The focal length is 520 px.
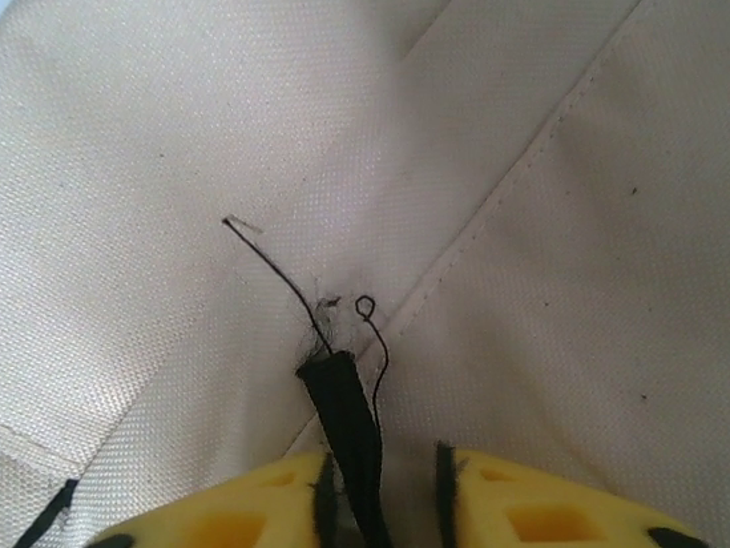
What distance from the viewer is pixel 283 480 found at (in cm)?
7.9

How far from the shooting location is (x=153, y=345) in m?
0.101

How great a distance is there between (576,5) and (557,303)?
5.9 cm

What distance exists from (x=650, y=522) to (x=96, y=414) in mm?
95

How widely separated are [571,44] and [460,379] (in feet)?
0.229

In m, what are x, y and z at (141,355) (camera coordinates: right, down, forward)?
(-0.043, 0.016, 0.101)

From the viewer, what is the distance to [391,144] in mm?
101

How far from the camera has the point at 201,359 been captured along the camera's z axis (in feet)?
0.330

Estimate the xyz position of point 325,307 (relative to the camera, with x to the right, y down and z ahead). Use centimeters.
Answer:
(-0.8, 0.7, 10.0)

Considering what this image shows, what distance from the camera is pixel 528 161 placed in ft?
0.335

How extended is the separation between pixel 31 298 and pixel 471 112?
92mm

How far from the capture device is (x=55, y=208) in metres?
0.099

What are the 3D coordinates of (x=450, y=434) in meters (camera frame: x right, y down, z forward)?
(0.016, 0.031, 0.098)

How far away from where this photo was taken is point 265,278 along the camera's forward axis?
101 mm

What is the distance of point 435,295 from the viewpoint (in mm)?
101

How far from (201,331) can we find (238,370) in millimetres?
11

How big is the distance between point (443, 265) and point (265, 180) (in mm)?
38

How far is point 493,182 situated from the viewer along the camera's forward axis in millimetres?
102
